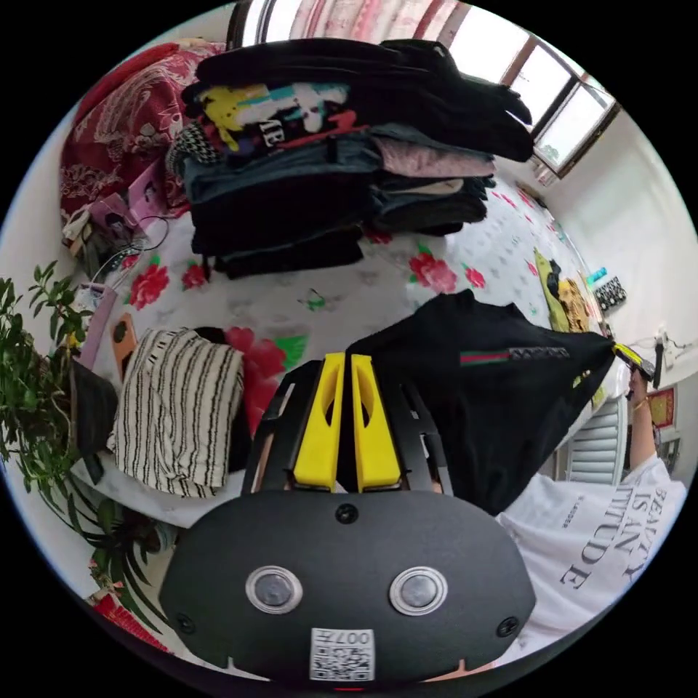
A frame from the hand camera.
Which has the larger distance to the camera, the surface at (263, 237) or the surface at (306, 185)? Answer: surface at (263, 237)
Which of these two is further from the camera: the surface at (420, 214), the surface at (249, 257)? Answer: surface at (420, 214)
Depth reading at the surface at (292, 471) in centimetres? Just the number. Answer: 6
what depth is the surface at (242, 318) at
Use centimetres. Just the number. Answer: 32
Compute the norm of the vector from the surface at (292, 471) to the surface at (242, 318). Use centimetres. Just the number. Answer: 33
